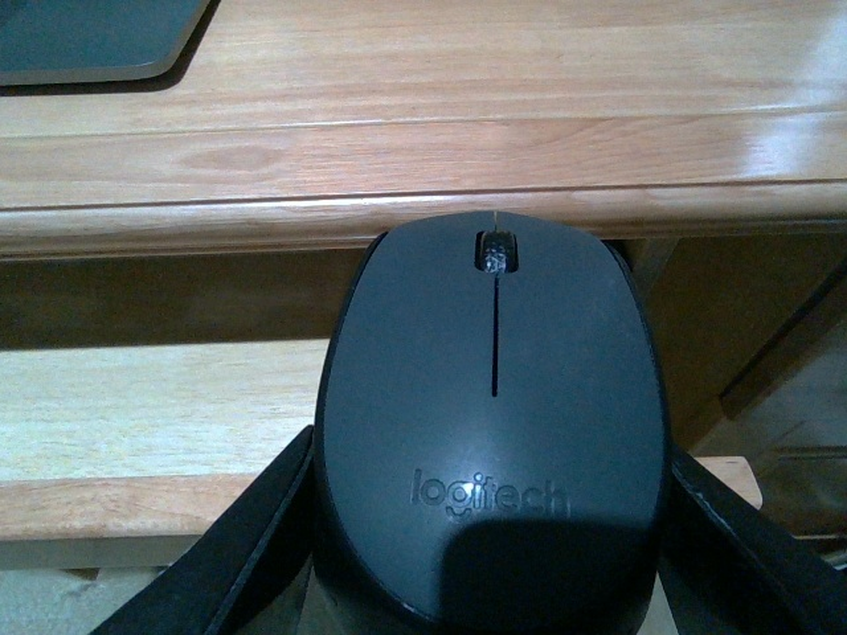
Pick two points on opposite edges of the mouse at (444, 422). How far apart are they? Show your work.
True size ≈ 5.3 cm
Edge pixels: (315, 422), (667, 422)
Size in pixels = 667 - 315 = 352 px
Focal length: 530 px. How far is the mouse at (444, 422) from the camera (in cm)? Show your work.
Distance from the camera = focal length × true size / size in pixels = 530 × 5.3 / 352 = 8.0 cm
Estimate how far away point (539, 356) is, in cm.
8.3
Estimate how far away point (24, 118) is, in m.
0.205
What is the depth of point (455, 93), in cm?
20.7
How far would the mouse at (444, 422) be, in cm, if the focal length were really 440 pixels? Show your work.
Distance from the camera = focal length × true size / size in pixels = 440 × 5.3 / 352 = 6.6 cm
